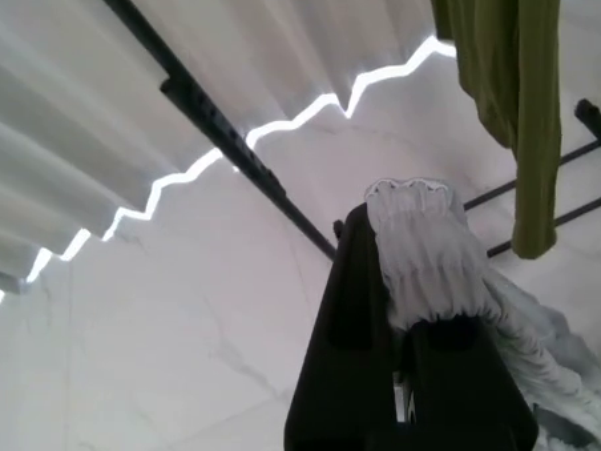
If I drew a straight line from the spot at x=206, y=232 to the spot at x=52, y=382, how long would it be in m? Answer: 0.66 metres
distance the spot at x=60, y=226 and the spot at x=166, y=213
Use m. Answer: 0.36 metres
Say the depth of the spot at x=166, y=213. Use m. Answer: 1.53 metres
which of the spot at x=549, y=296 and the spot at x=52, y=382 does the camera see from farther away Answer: The spot at x=52, y=382
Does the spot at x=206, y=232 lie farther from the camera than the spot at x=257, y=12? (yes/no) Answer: Yes
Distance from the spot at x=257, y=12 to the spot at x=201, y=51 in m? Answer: 0.19 metres
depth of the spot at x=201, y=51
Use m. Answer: 1.21 metres
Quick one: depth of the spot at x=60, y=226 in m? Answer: 1.55 metres
